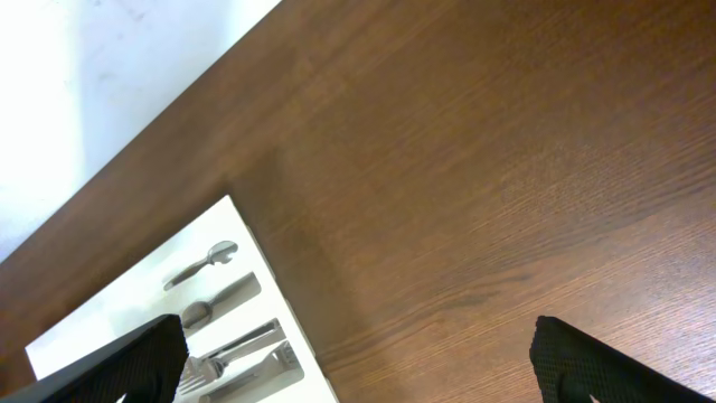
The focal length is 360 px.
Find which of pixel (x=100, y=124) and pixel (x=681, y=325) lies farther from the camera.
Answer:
Pixel (x=100, y=124).
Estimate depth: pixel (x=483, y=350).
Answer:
366mm.
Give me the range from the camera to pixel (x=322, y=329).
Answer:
425mm.
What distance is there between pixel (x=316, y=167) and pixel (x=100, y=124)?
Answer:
299mm.
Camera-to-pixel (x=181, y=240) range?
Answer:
433mm.
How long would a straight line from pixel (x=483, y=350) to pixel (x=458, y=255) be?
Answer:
99mm.
